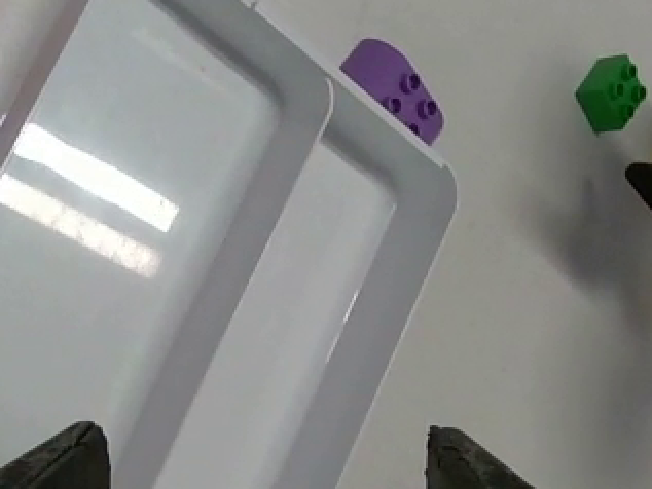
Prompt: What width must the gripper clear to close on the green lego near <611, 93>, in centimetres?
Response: 3.7

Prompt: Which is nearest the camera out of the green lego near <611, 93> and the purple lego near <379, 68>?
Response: purple lego

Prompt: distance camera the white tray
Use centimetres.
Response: 33.7

